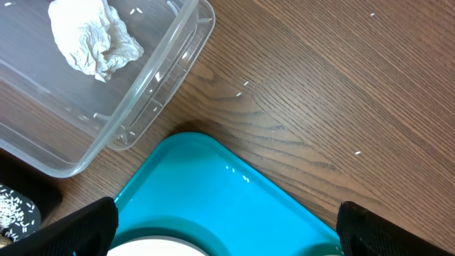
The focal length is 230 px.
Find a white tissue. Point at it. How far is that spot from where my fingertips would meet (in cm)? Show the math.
Where the fingertips would meet: pixel (226, 210), depth: about 9.5 cm
White tissue: pixel (98, 47), depth: about 21.2 cm
Forward = object depth - fingertip depth = 21.2 - 9.5 = 11.7 cm
Right of the fingertips: about -11.9 cm
Down from the fingertips: about -10.9 cm
Distance = sqrt(forward^2 + right^2 + down^2) = sqrt(11.7^2 + (-11.9)^2 + (-10.9)^2) = 19.9 cm
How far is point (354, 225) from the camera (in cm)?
8.3
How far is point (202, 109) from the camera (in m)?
0.266
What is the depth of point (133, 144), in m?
0.268
